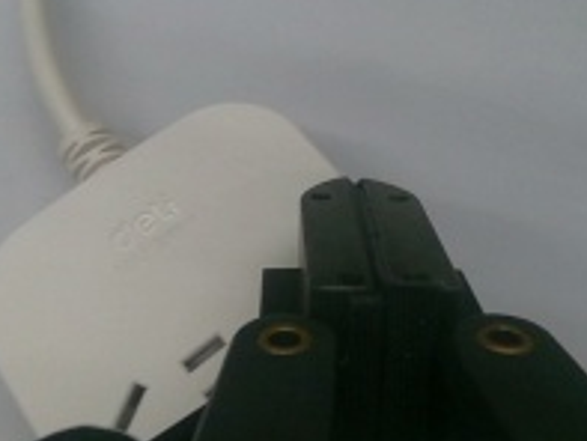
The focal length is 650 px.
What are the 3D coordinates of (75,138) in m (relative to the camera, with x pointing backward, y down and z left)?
(-0.134, -0.017, 0.046)

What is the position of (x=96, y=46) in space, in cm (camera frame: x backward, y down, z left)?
(-16.8, -4.6, 5.2)

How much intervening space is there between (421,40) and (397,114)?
24mm

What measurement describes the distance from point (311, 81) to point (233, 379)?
0.367 ft

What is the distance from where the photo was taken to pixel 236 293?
0.113 m

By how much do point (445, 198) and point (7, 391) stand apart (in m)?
0.106

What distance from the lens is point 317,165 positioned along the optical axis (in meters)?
0.124

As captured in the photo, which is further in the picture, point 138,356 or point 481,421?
point 138,356

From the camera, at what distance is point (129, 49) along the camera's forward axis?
16.8 centimetres

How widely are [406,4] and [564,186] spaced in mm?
64

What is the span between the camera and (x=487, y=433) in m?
0.063

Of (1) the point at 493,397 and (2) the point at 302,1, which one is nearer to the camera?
(1) the point at 493,397

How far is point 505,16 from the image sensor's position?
6.83 inches

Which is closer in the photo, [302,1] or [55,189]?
[55,189]

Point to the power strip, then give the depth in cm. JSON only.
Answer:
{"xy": [126, 269], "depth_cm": 11.5}

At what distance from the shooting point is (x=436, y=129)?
0.160 metres

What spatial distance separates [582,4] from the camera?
0.175 metres

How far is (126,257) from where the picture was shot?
116mm
